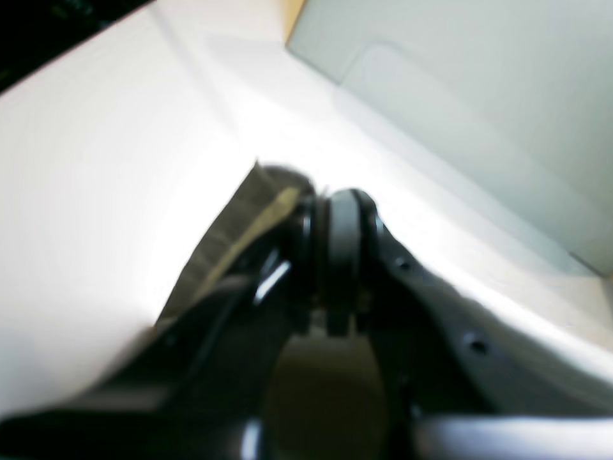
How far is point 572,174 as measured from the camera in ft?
1.72

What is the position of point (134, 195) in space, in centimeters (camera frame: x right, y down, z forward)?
(-16.5, -3.3, 34.4)

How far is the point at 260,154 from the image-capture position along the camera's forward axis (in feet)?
1.43

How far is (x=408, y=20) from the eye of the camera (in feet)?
1.50

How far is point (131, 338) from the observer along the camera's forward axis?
285 millimetres

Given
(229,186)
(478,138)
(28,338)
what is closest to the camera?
(28,338)

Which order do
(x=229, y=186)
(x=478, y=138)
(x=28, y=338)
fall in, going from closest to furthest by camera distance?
1. (x=28, y=338)
2. (x=229, y=186)
3. (x=478, y=138)

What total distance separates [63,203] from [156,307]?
0.12 metres

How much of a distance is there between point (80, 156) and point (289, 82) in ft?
1.02

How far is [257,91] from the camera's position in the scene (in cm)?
49.2

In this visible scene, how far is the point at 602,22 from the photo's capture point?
0.39 metres

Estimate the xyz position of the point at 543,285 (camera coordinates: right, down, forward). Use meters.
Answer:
(0.392, 0.091, 0.546)

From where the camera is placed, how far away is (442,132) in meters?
0.55

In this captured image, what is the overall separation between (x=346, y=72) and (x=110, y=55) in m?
0.32

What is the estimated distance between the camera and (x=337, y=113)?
0.54 m

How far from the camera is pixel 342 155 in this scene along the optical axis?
498 millimetres

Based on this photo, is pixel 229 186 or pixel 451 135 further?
pixel 451 135

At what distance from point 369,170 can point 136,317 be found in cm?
35.3

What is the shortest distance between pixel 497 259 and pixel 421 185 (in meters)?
0.17

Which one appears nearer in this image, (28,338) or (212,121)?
(28,338)

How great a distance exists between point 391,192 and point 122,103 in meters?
0.35

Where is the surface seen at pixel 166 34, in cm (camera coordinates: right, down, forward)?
(-18.4, -25.9, 47.4)
